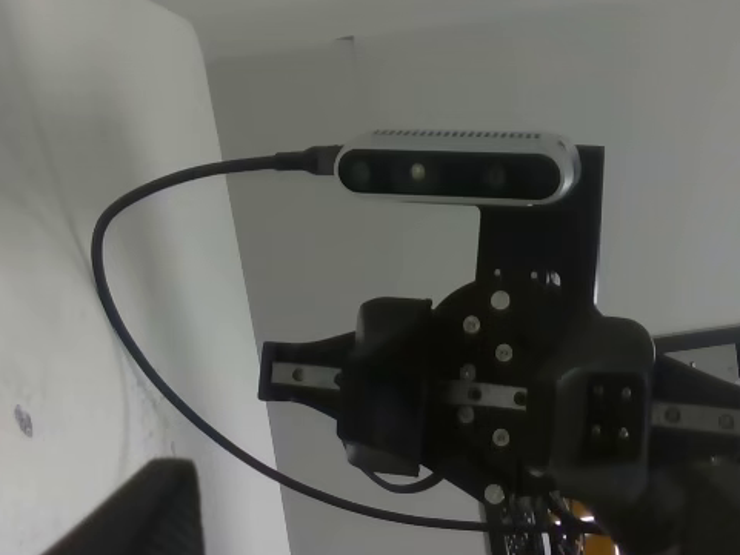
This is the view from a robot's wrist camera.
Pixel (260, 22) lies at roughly 29.9 inches from the camera.
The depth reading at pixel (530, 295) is 10.4 inches.
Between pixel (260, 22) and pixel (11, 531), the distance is 19.6 inches.
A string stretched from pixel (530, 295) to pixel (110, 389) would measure 11.1 inches.
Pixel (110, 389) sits 18.8 inches from the camera.
